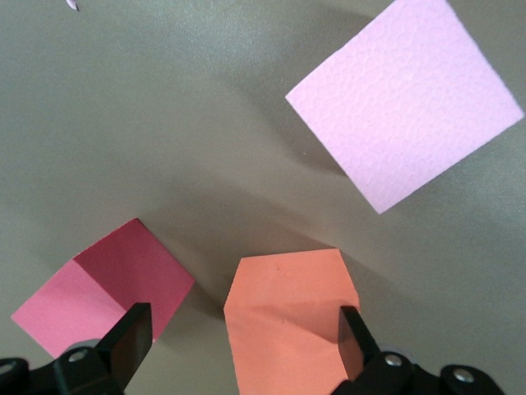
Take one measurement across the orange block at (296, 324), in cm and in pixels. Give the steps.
Real size ≈ 5.2 cm
Edges: (228, 331), (337, 320)
Size in pixels = √((337 − 228)² + (331 − 320)²) = 110 px
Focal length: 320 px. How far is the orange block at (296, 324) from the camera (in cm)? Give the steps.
Depth = focal length × real size / size in pixels = 320 × 5.2 / 110 = 15.1 cm
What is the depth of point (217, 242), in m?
0.209
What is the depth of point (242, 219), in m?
0.202
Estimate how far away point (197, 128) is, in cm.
19.1
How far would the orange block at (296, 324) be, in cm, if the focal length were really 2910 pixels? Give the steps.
Depth = focal length × real size / size in pixels = 2910 × 5.2 / 110 = 137.6 cm
